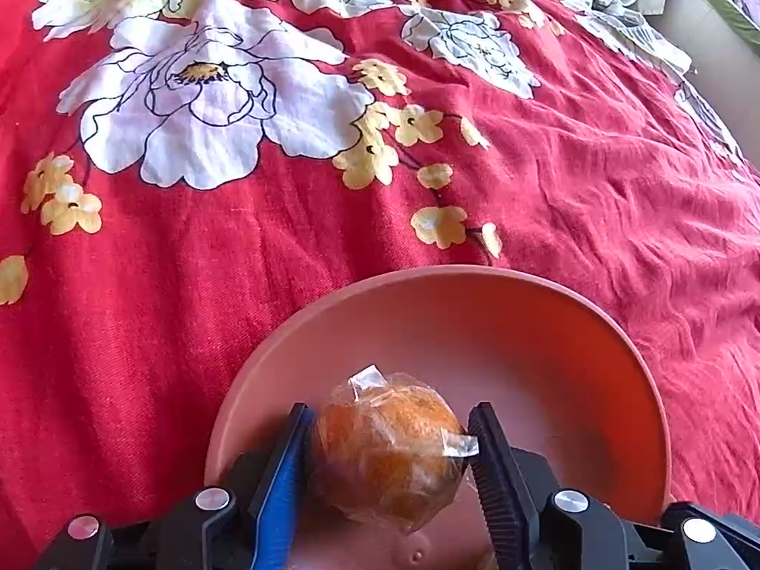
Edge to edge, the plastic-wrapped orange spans 38 millimetres.
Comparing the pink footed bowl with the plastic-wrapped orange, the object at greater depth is the pink footed bowl.
